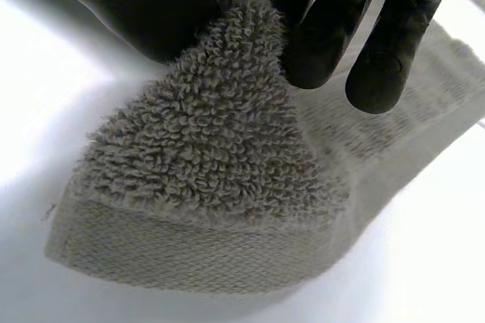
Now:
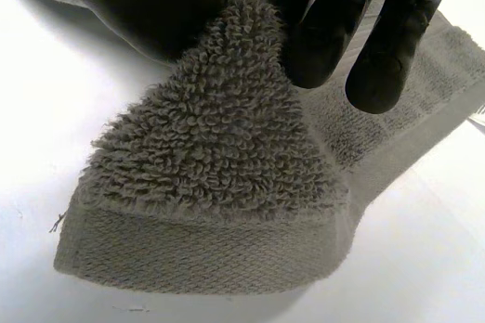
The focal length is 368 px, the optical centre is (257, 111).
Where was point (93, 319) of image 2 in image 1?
out of view
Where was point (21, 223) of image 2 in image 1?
out of view
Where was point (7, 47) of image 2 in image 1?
out of view
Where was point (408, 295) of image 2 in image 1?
out of view
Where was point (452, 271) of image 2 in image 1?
out of view
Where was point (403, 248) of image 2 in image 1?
out of view
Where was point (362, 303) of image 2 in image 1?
out of view
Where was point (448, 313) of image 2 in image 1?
out of view
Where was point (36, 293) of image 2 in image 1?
out of view
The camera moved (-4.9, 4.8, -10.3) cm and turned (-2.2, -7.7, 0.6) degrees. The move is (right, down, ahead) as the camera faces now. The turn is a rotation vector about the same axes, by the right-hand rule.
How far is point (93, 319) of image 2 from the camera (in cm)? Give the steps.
Match in image 1: out of view, so can't triangulate
Depth ≈ 12.9 cm
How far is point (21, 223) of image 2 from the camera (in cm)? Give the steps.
Match in image 1: out of view, so can't triangulate
Depth ≈ 14.0 cm
